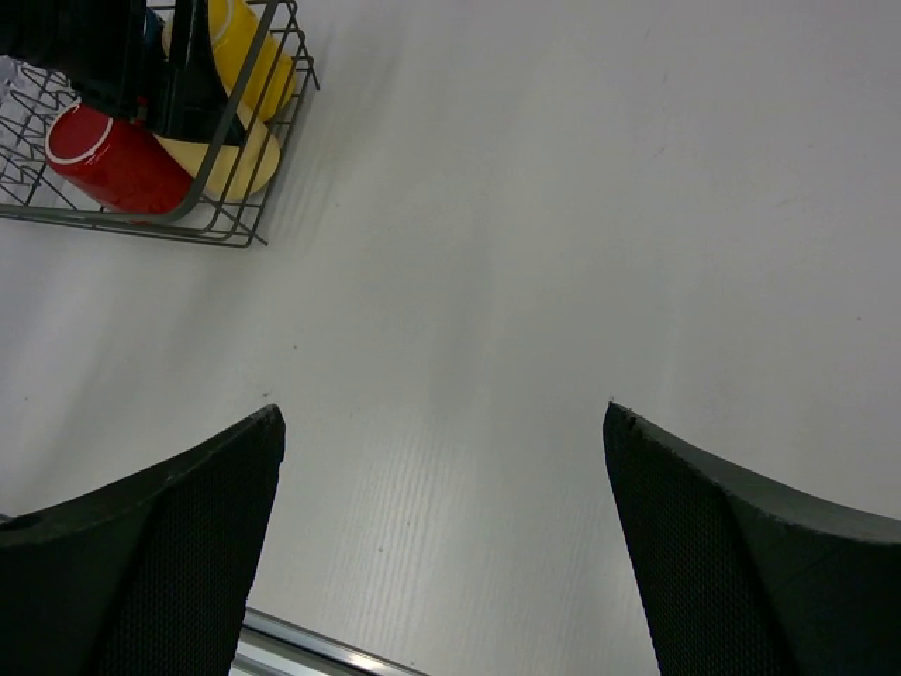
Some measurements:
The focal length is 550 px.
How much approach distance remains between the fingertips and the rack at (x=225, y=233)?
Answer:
33.0cm.
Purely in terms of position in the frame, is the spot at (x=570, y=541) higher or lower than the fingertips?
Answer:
Lower.
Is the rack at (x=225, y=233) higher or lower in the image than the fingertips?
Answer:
Higher.
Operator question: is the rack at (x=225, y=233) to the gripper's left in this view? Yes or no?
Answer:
Yes.
